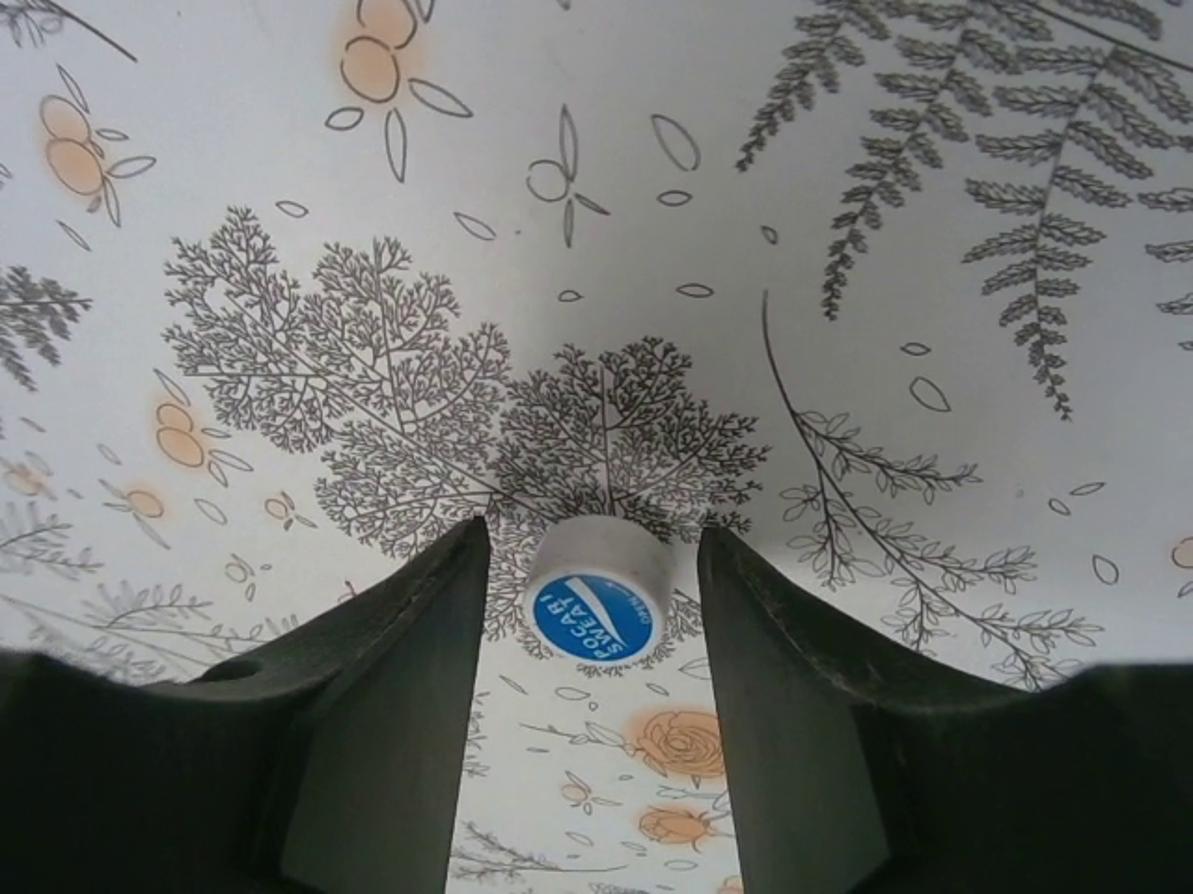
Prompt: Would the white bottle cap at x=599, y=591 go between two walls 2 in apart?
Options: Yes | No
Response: Yes

